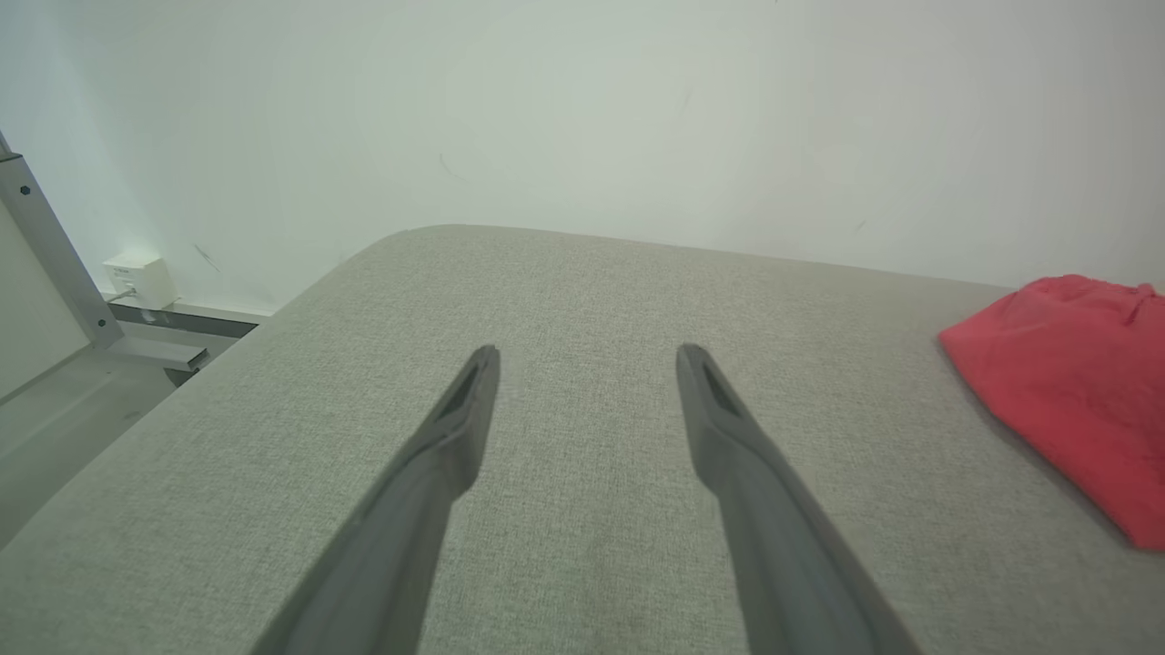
The breadth of the white box located at <138, 277> is about 3.6 inches.
The camera is separated from the white box located at <138, 277> by 28.4 inches.
